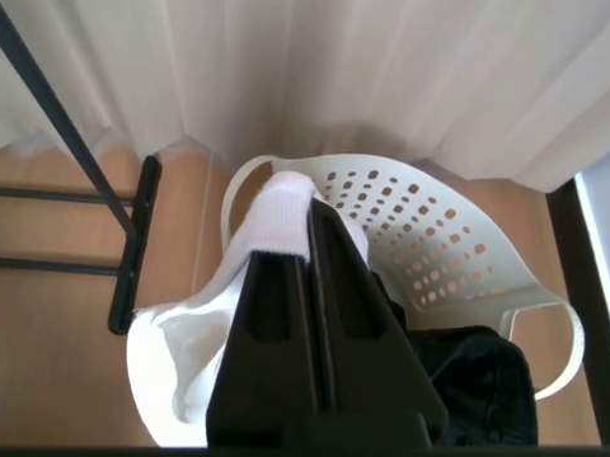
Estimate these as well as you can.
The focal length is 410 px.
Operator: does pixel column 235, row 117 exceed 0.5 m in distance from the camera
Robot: Yes.
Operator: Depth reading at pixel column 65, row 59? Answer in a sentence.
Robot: I'd estimate 0.733 m.
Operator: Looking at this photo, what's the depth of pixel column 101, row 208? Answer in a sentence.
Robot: The camera is 0.898 m from pixel column 101, row 208.
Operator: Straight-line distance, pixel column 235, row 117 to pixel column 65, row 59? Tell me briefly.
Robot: 0.334 m or so.
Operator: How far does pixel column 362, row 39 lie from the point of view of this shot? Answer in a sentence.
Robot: It's 0.641 m away.
